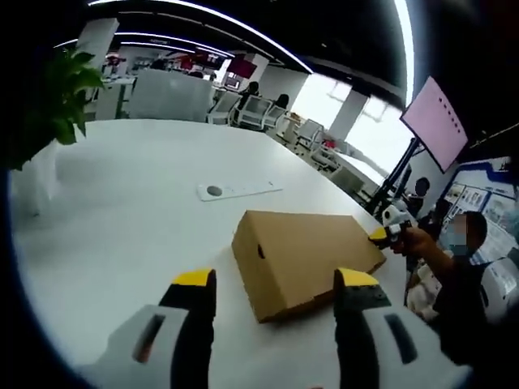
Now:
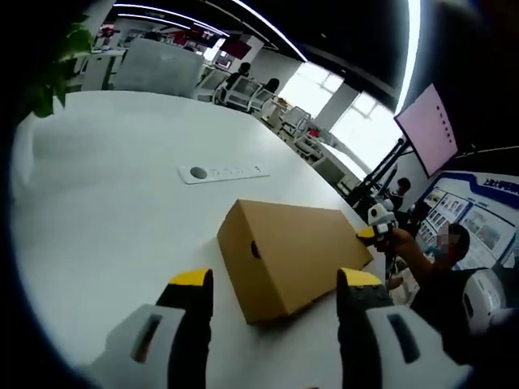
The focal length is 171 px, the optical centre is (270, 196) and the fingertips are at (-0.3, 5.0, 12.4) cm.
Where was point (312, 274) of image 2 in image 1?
[318, 275]
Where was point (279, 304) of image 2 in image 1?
[283, 304]
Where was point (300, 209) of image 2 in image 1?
[309, 216]
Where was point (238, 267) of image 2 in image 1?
[249, 272]
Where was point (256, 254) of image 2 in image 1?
[263, 259]
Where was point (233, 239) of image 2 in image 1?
[244, 246]
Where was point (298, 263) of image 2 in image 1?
[303, 266]
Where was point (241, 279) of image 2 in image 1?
[252, 282]
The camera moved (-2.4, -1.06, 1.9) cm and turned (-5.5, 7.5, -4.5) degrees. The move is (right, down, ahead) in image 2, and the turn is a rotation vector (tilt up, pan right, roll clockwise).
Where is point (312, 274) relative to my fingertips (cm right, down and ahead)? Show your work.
Match in image 1: (318, 275)
Lens distortion: small
Without the rotation = (318, 275) rotated by (5.5, -7.5, 4.5) degrees = (288, 257)
Shift in x = 288 - 312 = -24 px
Pixels from centre = 288 - 270 = 18 px
Depth = (focal length * move right - pixels from centre * move ahead) / shift = (171 * (-2.4) - 18 * 1.9) / (-24) = (-410.4 - 34.2) / (-24) = -444.6 / (-24) = 18.5 cm
Right of the camera ~ 5.0 cm
Down from the camera ~ 9.3 cm
From the fingertips = (right, down, depth) - fingertips = (5.0, 9.3, 18.5) - (-0.3, 5.0, 12.4) = (5.3, 4.3, 6.1) cm
Would the fingertips close on that exact spot? no
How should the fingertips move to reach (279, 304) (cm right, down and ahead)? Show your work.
Match in image 1: (283, 304)
Lens distortion: noticeable, but triangulation still works here
Without the rotation = (283, 304) rotated by (5.5, -7.5, 4.5) degrees = (253, 282)
Shift in x = 253 - 279 = -26 px
Pixels from centre = 253 - 270 = -17 px
Depth = (focal length * move right - pixels from centre * move ahead) / shift = (171 * (-2.4) - (-17) * 1.9) / (-26) = (-410.4 - (-32.3)) / (-26) = -378.1 / (-26) = 14.5 cm
Right of the camera ~ 0.8 cm
Down from the camera ~ 10.6 cm
From the fingertips = (right, down, depth) - fingertips = (0.8, 10.6, 14.5) - (-0.3, 5.0, 12.4) = (1.1, 5.6, 2.1) cm
Would the fingertips close on that exact spot? no
